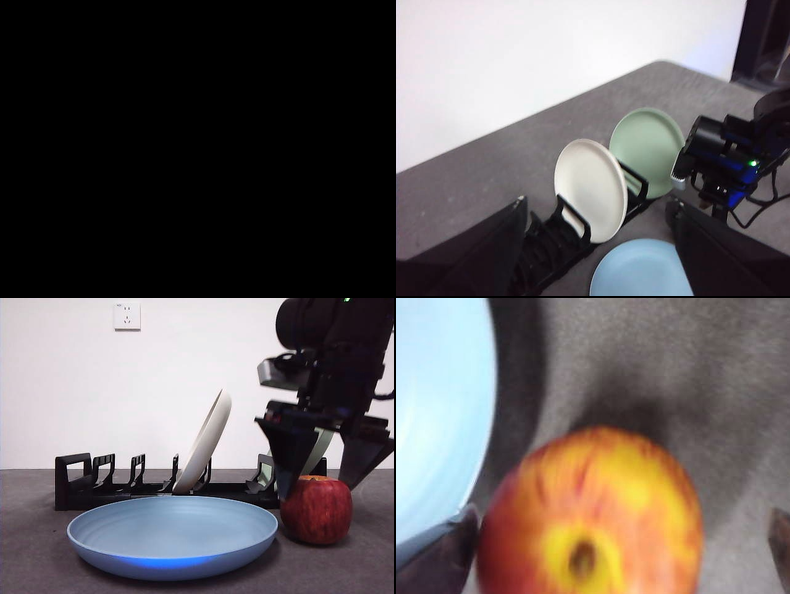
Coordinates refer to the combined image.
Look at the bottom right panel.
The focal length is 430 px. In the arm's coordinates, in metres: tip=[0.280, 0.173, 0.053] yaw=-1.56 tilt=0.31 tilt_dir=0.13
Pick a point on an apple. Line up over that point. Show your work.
Apple: at (589, 544)
Spot straight below the gripper: (624, 520)
Error right in the image ≈ -0.008 m
Error up in the image ≈ -0.002 m
Image right, in the arm's axes = (cos(yaw), sin(yaw)) = (cos(-1.56), sin(-1.56)) = (0.011, -1.000)
Image up, in the arm's axes = (-sin(yaw), cos(yaw)) = (1.000, 0.011)
Move = error right · image right + error up · image up = -0.008 · (0.011, -1.000) + (-0.002) · (1.000, 0.011) = (-0.002, 0.008) m
New position = tip + move = (0.280, 0.173) + (-0.002, 0.008) = (0.278, 0.181) m
Distance to move = √((-0.002)² + 0.008²) = 0.008 m
Lined up already (within 0.02 m)? 0.008 < 0.02, so yes
